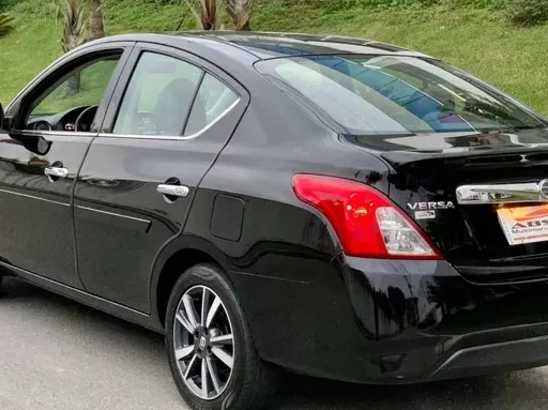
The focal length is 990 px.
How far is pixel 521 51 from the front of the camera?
1274cm

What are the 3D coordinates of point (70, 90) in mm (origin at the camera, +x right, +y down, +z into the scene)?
(-1221, -686, 5913)

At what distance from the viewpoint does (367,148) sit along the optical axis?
12.3 ft

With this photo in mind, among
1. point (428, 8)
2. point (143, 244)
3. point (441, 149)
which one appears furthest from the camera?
point (428, 8)

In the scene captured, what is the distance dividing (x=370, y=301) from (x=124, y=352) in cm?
205

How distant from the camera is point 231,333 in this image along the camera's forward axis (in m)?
4.08

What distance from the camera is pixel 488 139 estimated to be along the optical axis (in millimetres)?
3996

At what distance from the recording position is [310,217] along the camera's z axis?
3702 mm

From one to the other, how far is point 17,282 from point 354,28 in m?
10.2

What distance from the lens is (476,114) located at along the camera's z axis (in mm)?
4440

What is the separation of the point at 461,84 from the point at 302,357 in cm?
180

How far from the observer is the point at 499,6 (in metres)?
14.6

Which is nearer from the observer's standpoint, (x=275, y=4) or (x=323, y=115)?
(x=323, y=115)

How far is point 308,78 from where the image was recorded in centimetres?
436

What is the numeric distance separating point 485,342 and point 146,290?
1.63 meters

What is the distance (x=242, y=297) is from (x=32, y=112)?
243 centimetres

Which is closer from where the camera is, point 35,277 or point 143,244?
point 143,244

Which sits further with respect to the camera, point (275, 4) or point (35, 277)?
point (275, 4)

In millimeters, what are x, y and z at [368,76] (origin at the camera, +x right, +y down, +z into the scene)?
(436, -592, 4531)

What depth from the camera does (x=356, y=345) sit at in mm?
3605

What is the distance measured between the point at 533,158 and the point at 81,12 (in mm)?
14689

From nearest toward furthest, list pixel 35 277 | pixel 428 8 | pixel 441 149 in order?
1. pixel 441 149
2. pixel 35 277
3. pixel 428 8

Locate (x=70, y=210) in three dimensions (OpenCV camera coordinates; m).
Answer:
(-1.03, 0.03, 4.98)
